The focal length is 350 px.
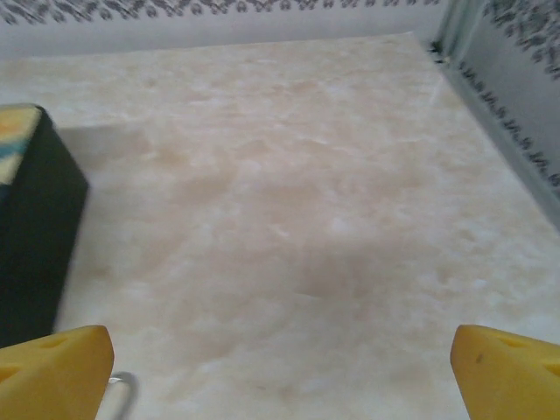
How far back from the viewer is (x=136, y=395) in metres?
0.22

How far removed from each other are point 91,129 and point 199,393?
0.30 metres

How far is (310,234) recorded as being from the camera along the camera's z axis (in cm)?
29.2

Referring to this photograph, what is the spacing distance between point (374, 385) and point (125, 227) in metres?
0.23

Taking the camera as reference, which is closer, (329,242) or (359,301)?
(359,301)

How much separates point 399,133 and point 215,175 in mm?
201

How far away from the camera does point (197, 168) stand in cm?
33.8

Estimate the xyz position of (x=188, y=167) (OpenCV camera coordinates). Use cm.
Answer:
(-9.0, -4.5, 33.9)

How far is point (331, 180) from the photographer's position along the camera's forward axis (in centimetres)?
32.9

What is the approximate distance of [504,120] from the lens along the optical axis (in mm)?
441

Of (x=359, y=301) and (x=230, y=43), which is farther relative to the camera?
(x=230, y=43)

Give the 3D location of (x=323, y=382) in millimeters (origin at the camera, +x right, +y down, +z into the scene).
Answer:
(28, 110, 222)

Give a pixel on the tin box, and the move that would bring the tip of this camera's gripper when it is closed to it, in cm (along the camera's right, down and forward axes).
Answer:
(31, 228), offset (-16.7, -2.5, 13.4)

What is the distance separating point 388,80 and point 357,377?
356 millimetres

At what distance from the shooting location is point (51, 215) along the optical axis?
0.827ft

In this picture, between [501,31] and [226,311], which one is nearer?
[226,311]

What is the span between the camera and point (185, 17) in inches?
18.24

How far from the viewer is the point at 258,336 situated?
0.24 meters
